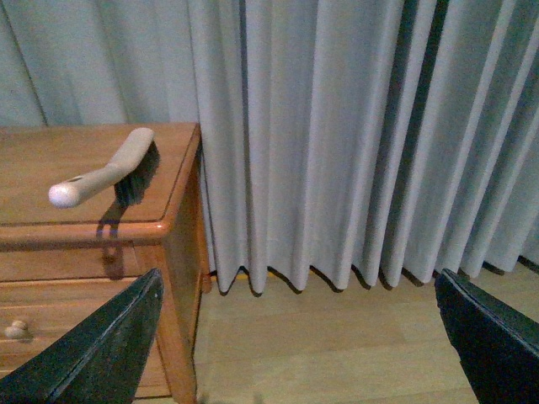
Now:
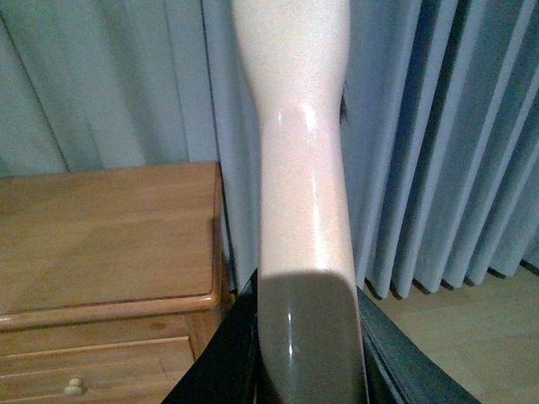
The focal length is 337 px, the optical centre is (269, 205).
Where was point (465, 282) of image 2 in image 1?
[459, 275]
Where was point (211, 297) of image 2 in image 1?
[162, 225]
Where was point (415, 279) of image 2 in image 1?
[405, 268]
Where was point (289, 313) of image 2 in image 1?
out of view
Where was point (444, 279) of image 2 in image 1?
[436, 271]
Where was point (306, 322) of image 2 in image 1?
out of view
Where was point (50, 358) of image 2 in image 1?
out of view
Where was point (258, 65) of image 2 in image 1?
out of view
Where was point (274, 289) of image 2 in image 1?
moved
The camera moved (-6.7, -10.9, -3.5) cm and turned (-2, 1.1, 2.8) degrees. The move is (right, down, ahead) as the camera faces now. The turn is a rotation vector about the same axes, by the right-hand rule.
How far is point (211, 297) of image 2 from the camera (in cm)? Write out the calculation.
Match in image 1: (162, 225)
Lens distortion: small
Corrected for the turn = (162, 225) rotated by (2, -1.1, -2.8) degrees = (156, 219)
Disparity in y = 219 - 297 = -78 px
Pixels from centre = 219 - 205 = 14 px
Depth = (focal length × move down - pixels from centre × move ahead) / disparity = (337 × (-10.9) - 14 × (-3.5)) / (-78) = (-3673.3 - (-49)) / (-78) = -3624.3 / (-78) = 46.5 cm
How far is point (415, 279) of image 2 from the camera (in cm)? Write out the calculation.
Match in image 1: (405, 268)
Lens distortion: small
Corrected for the turn = (405, 268) rotated by (2, -1.1, -2.8) degrees = (399, 249)
Disparity in y = 249 - 279 = -30 px
Pixels from centre = 249 - 205 = 44 px
Depth = (focal length × move down - pixels from centre × move ahead) / disparity = (337 × (-10.9) - 44 × (-3.5)) / (-30) = (-3673.3 - (-154)) / (-30) = -3519.3 / (-30) = 117.3 cm
